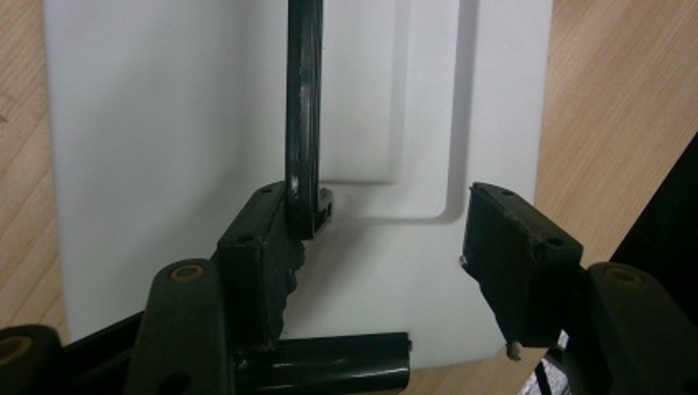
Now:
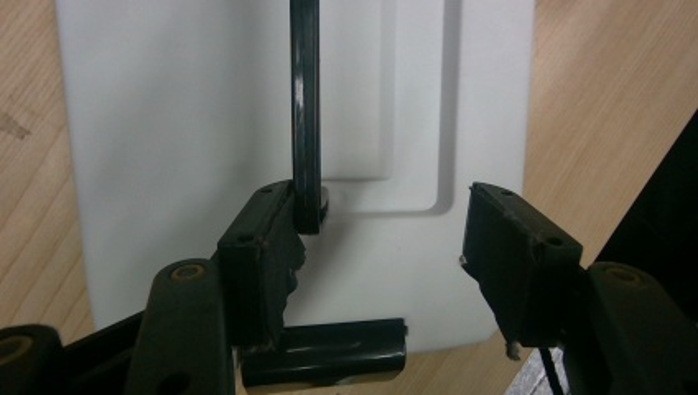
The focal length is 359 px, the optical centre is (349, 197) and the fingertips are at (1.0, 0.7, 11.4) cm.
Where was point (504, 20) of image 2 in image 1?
[521, 22]
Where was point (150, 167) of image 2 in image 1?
[138, 165]
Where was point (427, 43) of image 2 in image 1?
[441, 43]
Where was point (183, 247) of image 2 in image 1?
[173, 254]
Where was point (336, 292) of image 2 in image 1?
[341, 303]
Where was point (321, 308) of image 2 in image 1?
[324, 320]
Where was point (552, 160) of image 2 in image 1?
[561, 170]
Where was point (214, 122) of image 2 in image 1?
[207, 120]
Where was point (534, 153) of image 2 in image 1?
[542, 163]
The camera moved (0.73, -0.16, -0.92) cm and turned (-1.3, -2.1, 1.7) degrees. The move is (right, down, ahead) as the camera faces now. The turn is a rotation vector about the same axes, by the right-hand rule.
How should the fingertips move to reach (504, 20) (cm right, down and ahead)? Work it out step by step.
Same point in image 1: (521, 22)
Lens distortion: small
Corrected for the turn = (521, 22) rotated by (1.3, 2.1, -1.7) degrees = (534, 3)
Shift in x = 534 - 504 = 30 px
Pixels from centre = 534 - 349 = 185 px
Depth = (focal length × move right - pixels from centre × move ahead) / shift = (359 × 0.73 - 185 × (-0.92)) / 30 = (262.07 - (-170.2)) / 30 = 432.27 / 30 = 14.4 cm
Right of the camera = (x - centre x) × depth / focal length = (504 - 349) × 14.4 / 359 = 6.2 cm
Down from the camera = (y - centre y) × depth / focal length = (20 - 197) × 14.4 / 359 = -7.1 cm
Offset = (right, down, depth) - fingertips = (6.2, -7.1, 14.4) - (1.0, 0.7, 11.4) = (5.2, -7.8, 3.0) cm
Would closing now pinch that exact spot? no
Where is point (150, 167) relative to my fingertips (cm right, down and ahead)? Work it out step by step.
Same point in image 1: (138, 165)
Lens distortion: small
Corrected for the turn = (138, 165) rotated by (1.3, 2.1, -1.7) degrees = (154, 163)
Shift in x = 154 - 150 = 4 px, too small to triangulate
Depth by eye ≈ 13.5 cm
Right of the camera = (x - centre x) × depth / focal length = (150 - 349) × 13.5 / 359 = -7.5 cm
Down from the camera = (y - centre y) × depth / focal length = (167 - 197) × 13.5 / 359 = -1.1 cm
Offset = (right, down, depth) - fingertips = (-7.5, -1.1, 13.5) - (1.0, 0.7, 11.4) = (-8.5, -1.8, 2.1) cm
Would closing now pinch that exact spot? no
